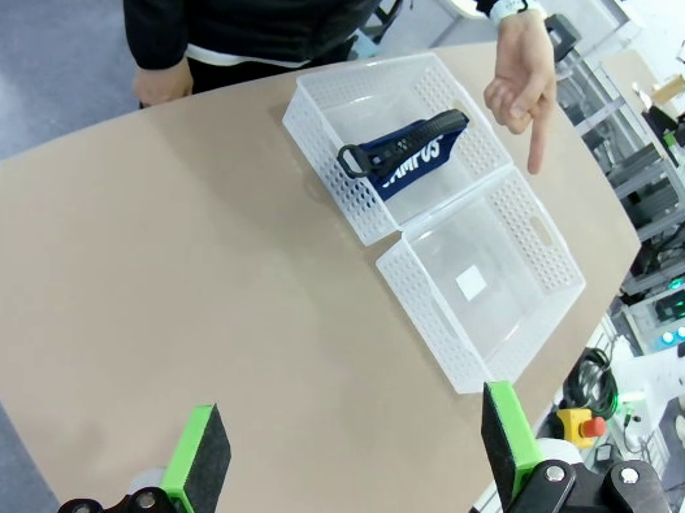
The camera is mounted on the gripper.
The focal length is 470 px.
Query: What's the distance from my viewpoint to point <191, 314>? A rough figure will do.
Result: About 43 centimetres
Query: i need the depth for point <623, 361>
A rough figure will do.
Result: About 94 centimetres
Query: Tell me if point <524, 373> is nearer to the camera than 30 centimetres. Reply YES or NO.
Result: NO
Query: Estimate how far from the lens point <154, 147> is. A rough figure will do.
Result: About 48 centimetres
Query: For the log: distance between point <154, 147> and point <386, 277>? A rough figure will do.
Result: About 31 centimetres
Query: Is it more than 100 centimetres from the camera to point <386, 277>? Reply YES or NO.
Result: NO
